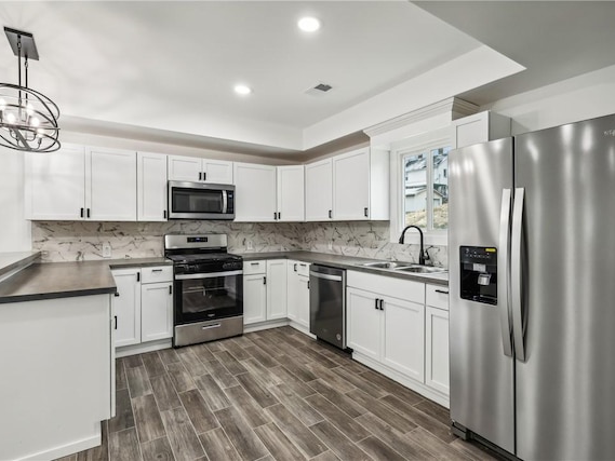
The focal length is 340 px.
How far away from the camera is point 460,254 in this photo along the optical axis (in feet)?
6.68

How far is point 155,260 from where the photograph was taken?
3.74 m

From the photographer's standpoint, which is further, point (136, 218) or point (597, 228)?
point (136, 218)

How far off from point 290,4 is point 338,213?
7.58 feet

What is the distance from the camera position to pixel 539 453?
165 cm

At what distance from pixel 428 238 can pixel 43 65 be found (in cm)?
356

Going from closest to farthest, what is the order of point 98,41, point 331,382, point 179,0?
point 179,0
point 98,41
point 331,382

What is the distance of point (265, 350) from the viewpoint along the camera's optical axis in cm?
355

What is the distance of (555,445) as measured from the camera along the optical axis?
5.25ft

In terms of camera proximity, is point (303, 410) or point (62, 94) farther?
point (62, 94)

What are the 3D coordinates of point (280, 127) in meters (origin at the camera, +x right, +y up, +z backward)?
(-0.35, 1.33, -4.37)

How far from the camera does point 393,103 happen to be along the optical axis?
124 inches

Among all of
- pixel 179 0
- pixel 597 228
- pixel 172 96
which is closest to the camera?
pixel 597 228

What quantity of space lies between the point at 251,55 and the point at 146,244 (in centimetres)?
258

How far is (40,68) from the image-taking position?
8.97ft

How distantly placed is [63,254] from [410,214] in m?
3.70

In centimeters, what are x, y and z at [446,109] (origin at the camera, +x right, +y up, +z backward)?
(114, 99, -272)

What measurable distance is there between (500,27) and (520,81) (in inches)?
33.8

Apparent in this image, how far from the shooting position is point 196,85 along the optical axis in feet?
10.2

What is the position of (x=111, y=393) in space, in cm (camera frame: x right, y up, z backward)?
(-120, -100, -210)

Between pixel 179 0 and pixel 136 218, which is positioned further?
pixel 136 218

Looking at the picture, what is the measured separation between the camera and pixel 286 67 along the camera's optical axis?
9.02ft

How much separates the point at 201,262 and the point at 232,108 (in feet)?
5.67
